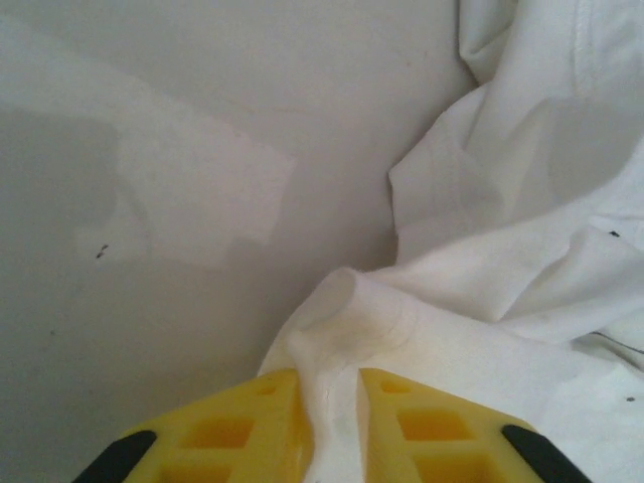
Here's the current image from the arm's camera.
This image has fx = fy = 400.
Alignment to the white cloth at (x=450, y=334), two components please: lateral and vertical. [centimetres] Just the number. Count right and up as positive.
2.8, 1.2
